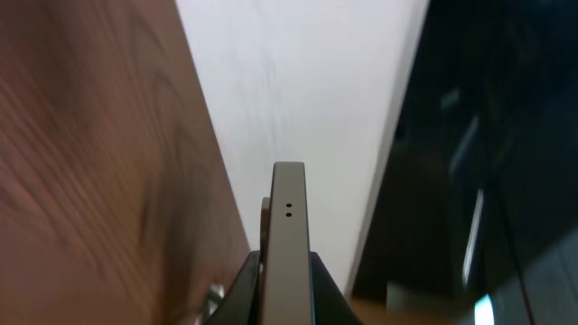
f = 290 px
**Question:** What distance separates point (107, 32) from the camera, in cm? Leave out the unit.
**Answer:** 35.4

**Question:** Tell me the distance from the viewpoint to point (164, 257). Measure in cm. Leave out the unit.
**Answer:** 54.6

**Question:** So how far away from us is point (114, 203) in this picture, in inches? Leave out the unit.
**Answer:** 16.0

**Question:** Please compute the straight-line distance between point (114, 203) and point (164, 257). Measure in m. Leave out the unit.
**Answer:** 0.184

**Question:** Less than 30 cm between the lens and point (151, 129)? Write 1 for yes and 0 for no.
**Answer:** 0

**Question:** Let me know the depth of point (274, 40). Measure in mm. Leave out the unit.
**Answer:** 471

